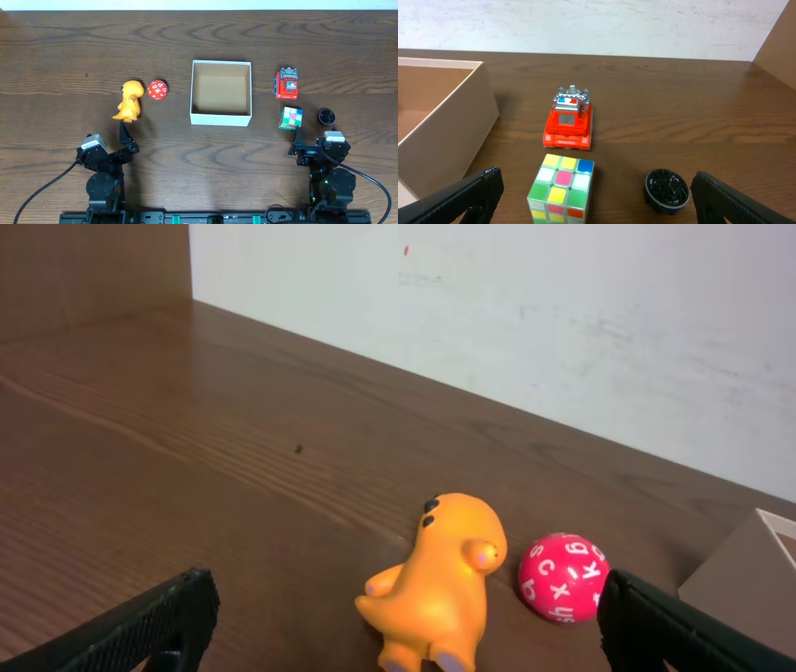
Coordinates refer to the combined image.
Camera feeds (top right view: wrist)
sideways offset the red toy truck at <569, 119> vs gripper
A rough figure will do. Reply in plain English.
About 4 cm to the left, I think.
How far is the colour cube at <561, 188> in front of your fingers, counting only the direction they point? A rough figure will do. Reply in plain English.
Approximately 8 cm.
In this camera frame, is the colour cube at <561, 188> above or below where the gripper is pointing, i.e. should it move up or down? Reply in plain English.
In the picture, down.
tcp to the red toy truck at <569, 119> along the approach axis, how far
A rough figure will do. Reply in plain English.
18 cm.
On which side, left or right, of the fingers is the colour cube at <561, 188>? Reply in plain English.
I'd say left.
